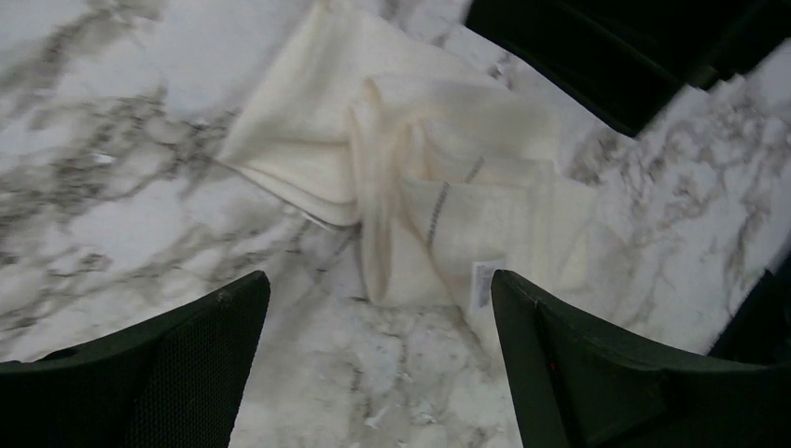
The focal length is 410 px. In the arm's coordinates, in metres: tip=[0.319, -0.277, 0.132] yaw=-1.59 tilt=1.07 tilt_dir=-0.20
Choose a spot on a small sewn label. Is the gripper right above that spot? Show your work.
Small sewn label: pixel (481, 299)
Spot straight below the gripper: (327, 286)
Offset right in the image ≈ 0.091 m
Offset up in the image ≈ -0.008 m
Image right, in the arm's axes = (cos(yaw), sin(yaw)) = (cos(-1.59), sin(-1.59)) = (-0.019, -1.000)
Image up, in the arm's axes = (-sin(yaw), cos(yaw)) = (1.000, -0.019)
Move = offset right × image right + offset up × image up = 0.091 × (-0.019, -1.000) + (-0.008) × (1.000, -0.019) = (-0.010, -0.091) m
Goal = tip + move = (0.319, -0.277) + (-0.010, -0.091) = (0.309, -0.368) m
Length of the move = √((-0.010)² + (-0.091)²) = 0.092 m
Lined up (within 0.02 m)? 0.092 ≥ 0.02, so no
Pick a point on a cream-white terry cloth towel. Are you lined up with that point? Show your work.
Cream-white terry cloth towel: pixel (382, 135)
Spot straight below the gripper: (327, 286)
Offset right in the image ≈ 0.024 m
Offset up in the image ≈ 0.089 m
Image right, in the arm's axes = (cos(yaw), sin(yaw)) = (cos(-1.59), sin(-1.59)) = (-0.019, -1.000)
Image up, in the arm's axes = (-sin(yaw), cos(yaw)) = (1.000, -0.019)
Move = offset right × image right + offset up × image up = 0.024 × (-0.019, -1.000) + 0.089 × (1.000, -0.019) = (0.089, -0.026) m
Goal = tip + move = (0.319, -0.277) + (0.089, -0.026) = (0.408, -0.303) m
Length of the move = √(0.089² + (-0.026)²) = 0.093 m
Lined up (within 0.02 m)? 0.093 ≥ 0.02, so no
